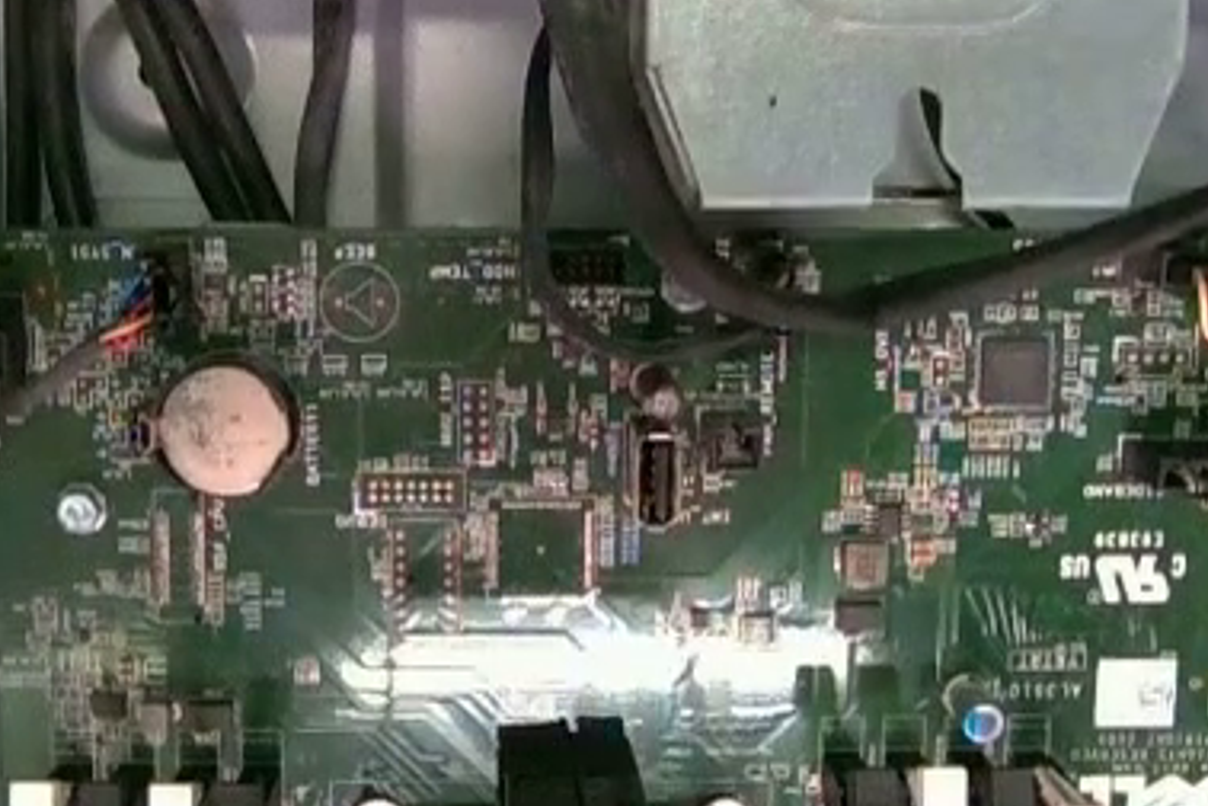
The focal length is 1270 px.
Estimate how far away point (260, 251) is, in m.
0.196
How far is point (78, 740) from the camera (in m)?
0.203
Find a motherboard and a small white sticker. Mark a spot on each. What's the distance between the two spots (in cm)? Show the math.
Motherboard: at (349, 522), depth ≈ 20.0 cm
Small white sticker: at (1136, 689), depth ≈ 20.3 cm
Offset in the image plane ≈ 12.9 cm
Depth offset = 20.3 - 20.0 = 0.3 cm
Distance = √(offset in the image plane² + depth offset²) = √(12.9² + 0.3²) = 12.9 cm
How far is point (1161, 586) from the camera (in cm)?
20.1
